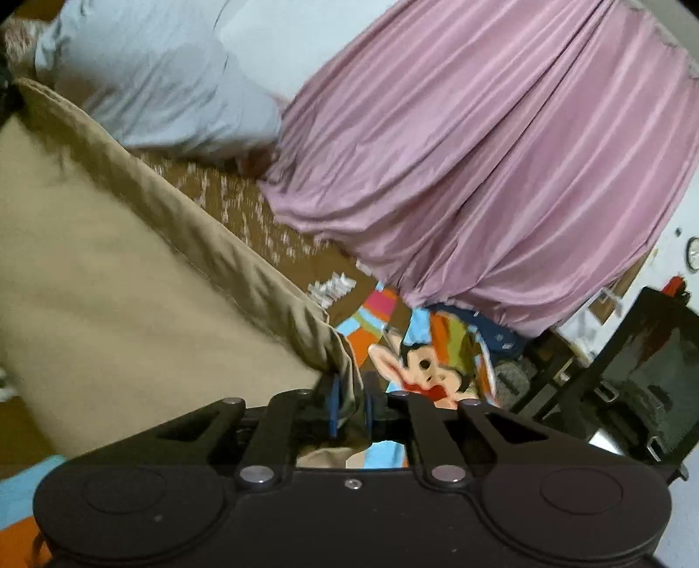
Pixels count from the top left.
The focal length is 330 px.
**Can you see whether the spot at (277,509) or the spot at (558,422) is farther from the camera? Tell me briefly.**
Looks like the spot at (558,422).

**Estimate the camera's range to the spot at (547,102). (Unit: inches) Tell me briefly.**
Close to 42.5in.

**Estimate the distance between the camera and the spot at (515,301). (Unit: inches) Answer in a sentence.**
That's 53.3in.

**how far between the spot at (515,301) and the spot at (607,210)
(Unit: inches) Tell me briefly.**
Estimated: 26.5in.

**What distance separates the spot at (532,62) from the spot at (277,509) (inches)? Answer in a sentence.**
It's about 66.4in.

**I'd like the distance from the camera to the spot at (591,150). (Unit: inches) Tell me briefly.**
About 43.8in from the camera.

